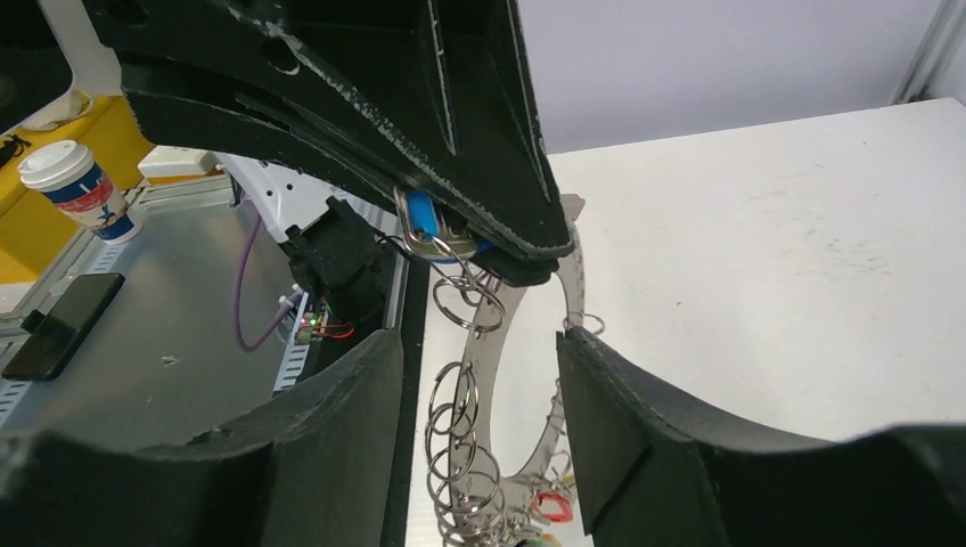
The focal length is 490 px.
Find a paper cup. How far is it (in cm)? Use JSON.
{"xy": [74, 182], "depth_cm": 68.6}
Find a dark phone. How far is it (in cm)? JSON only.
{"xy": [63, 325], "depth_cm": 64.3}
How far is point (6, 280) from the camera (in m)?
1.73
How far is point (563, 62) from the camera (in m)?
0.68
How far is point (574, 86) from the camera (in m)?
0.70
